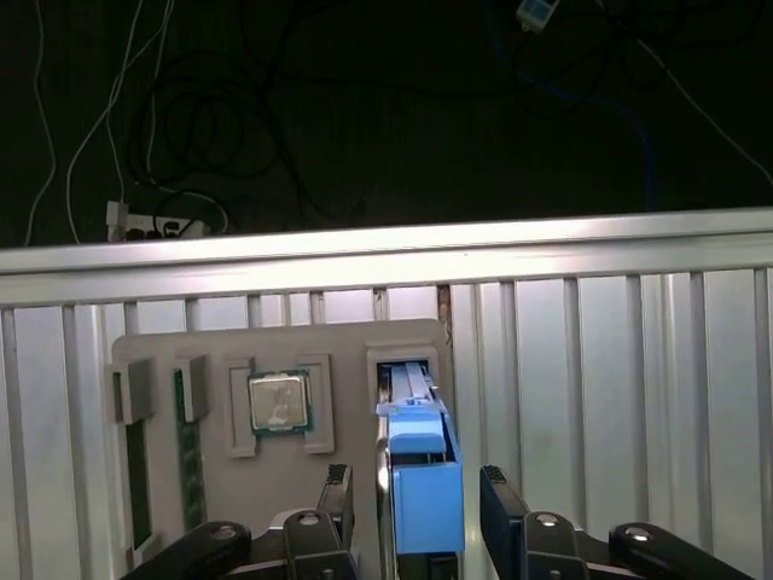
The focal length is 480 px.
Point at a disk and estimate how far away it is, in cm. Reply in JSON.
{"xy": [424, 502], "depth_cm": 14.2}
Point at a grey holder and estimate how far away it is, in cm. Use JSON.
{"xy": [327, 344], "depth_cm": 29.2}
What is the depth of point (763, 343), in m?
0.30
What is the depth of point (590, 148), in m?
1.12
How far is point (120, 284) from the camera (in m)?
0.30
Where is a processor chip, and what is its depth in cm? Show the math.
Pixel: (278, 401)
Edges: (277, 373), (280, 432)
Span in pixels = √((280 - 277)² + (432 - 373)²) = 59 px
True span ≈ 3.6 cm
Distance from the camera = focal length · true span / span in pixels = 480 · 3.6 / 59 = 29.3 cm
